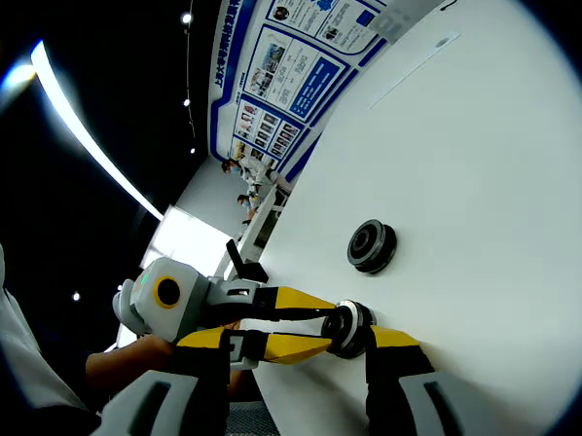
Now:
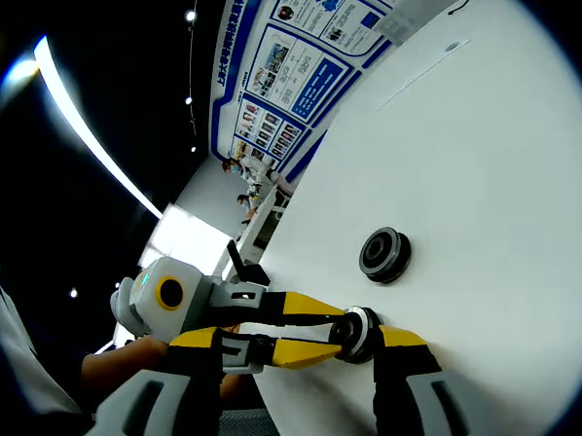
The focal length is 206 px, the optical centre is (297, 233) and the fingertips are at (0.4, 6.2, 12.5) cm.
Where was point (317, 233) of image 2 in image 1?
[312, 228]
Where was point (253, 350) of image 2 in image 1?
[246, 345]
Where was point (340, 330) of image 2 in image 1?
[331, 324]
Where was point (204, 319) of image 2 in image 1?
[202, 317]
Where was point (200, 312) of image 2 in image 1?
[198, 311]
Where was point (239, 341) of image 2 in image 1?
[236, 337]
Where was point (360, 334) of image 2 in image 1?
[351, 327]
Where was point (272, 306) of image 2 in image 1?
[265, 300]
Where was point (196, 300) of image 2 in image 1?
[193, 298]
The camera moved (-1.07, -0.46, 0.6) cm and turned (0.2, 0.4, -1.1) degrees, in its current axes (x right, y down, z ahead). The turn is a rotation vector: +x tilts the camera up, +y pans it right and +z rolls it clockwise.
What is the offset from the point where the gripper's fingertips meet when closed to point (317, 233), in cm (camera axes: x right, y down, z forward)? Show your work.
Match in image 1: (312, 228)
Lens distortion: small
Without the rotation = (312, 228) rotated by (-0.2, -0.4, 1.1) degrees = (311, 229)
Parallax in x = 311 - 317 = -6 px, too small to triangulate
Depth by eye ≈ 34.2 cm
Right of the camera = (x - centre x) · depth / focal length = (317 - 297) · 34.2 / 206 = 3.3 cm
Down from the camera = (y - centre y) · depth / focal length = (233 - 233) · 34.2 / 206 = 0.0 cm
From the fingertips = (right, down, depth) - fingertips = (3.3, 0.0, 34.2) - (0.4, 6.2, 12.5) = (2.9, -6.2, 21.7) cm
Between the fingers? no
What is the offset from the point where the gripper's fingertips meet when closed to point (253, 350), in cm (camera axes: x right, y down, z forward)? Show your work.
Match in image 1: (246, 345)
Lens distortion: too large to triangulate
Depth by eye ≈ 13.2 cm
Right of the camera ≈ -3.3 cm
Down from the camera ≈ 8.6 cm
From the fingertips = (right, down, depth) - fingertips = (-3.3, 8.6, 13.2) - (0.4, 6.2, 12.5) = (-3.7, 2.4, 0.7) cm
Between the fingers? no
